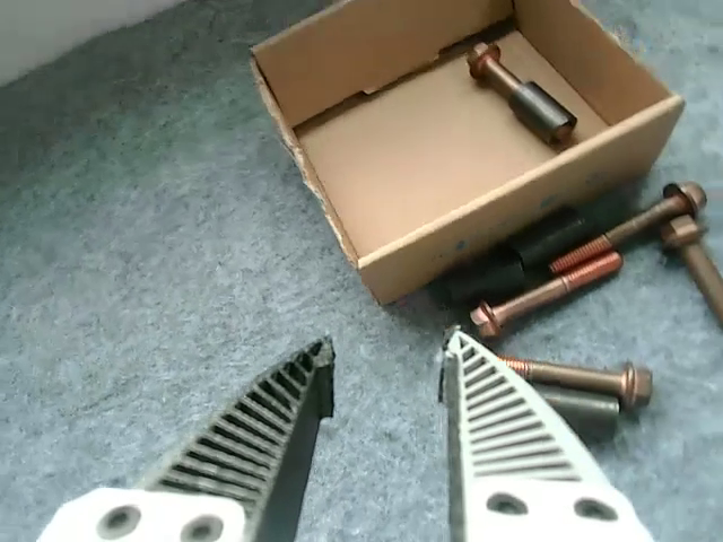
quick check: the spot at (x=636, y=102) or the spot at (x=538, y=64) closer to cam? The spot at (x=636, y=102)
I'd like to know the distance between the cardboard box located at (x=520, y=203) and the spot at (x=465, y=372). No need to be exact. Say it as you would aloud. Thirteen centimetres
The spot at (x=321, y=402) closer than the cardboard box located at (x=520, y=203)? Yes
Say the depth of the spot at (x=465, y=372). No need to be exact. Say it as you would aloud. Eleven centimetres
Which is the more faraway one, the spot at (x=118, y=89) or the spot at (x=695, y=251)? The spot at (x=118, y=89)
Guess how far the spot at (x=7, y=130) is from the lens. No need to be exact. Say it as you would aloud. Thirty-nine centimetres
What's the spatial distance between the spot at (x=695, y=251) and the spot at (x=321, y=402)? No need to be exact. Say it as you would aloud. Nineteen centimetres
